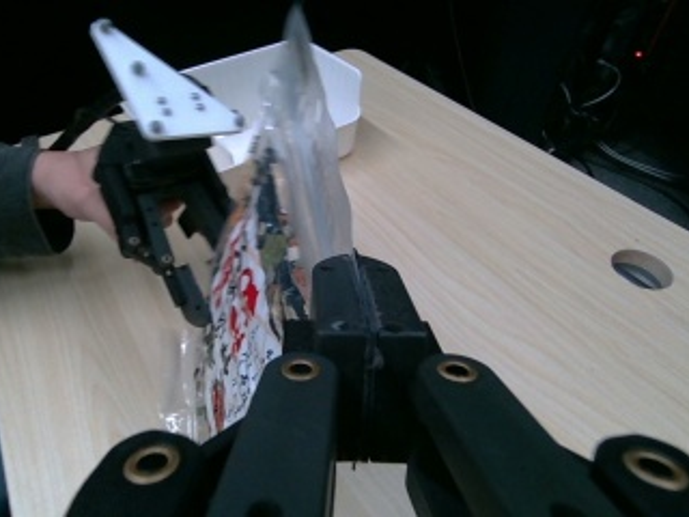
How far away from the viewer does the spot at pixel 50,283 sit? Report lengths in inches. No need to be exact. Just the number. 16
What's the distance to the bag at 250,291 from the camera position? Report lengths in inches. No need to be exact. Just the number. 7
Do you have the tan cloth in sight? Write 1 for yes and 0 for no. 0
